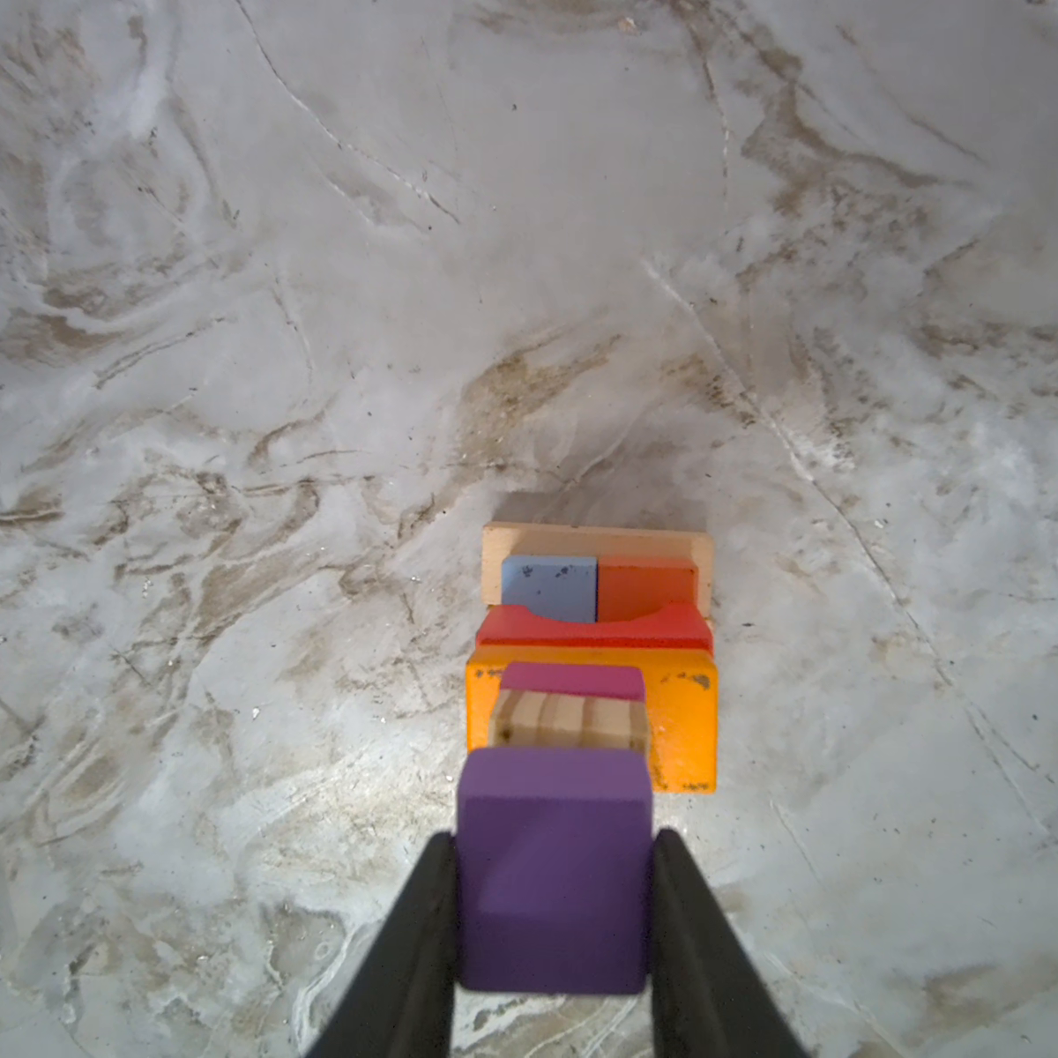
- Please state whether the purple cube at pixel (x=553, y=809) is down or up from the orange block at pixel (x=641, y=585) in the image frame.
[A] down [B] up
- A
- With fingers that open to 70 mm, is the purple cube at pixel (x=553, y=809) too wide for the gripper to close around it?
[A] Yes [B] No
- B
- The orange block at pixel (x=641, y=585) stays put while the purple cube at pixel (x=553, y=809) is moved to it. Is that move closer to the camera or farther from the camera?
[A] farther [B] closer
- A
